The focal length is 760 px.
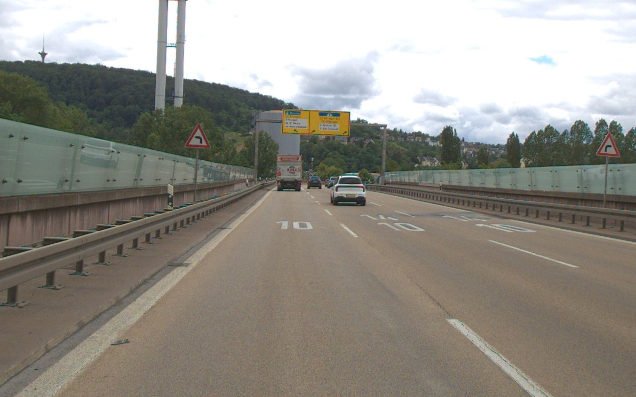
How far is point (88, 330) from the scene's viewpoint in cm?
765

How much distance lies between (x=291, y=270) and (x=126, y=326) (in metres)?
5.20

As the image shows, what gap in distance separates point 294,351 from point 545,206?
2452 cm

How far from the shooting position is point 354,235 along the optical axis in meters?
21.0

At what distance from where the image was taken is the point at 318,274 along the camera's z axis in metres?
12.5

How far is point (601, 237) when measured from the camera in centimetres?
2152

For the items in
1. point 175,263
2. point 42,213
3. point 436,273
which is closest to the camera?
point 42,213

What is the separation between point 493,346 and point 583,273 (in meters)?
6.58

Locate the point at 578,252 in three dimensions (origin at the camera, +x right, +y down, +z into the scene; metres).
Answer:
(5.82, 1.14, 17.06)

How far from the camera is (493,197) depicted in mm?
37095

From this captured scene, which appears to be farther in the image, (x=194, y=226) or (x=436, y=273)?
(x=194, y=226)

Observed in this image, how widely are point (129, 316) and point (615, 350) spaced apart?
5002 millimetres

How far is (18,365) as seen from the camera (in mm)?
5977

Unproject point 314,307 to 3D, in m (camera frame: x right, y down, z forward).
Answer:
(-0.04, 1.26, 9.20)

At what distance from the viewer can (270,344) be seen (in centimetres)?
713

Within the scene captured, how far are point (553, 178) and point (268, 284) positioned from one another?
23999 millimetres

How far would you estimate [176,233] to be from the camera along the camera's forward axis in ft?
63.7

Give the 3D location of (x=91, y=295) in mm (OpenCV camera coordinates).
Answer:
(-2763, 1132, 9272)

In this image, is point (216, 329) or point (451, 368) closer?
point (451, 368)

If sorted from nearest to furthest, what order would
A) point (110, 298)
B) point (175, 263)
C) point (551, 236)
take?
1. point (110, 298)
2. point (175, 263)
3. point (551, 236)

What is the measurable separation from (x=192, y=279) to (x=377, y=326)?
433 centimetres

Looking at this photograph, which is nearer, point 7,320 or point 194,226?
point 7,320

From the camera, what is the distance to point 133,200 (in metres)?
19.0
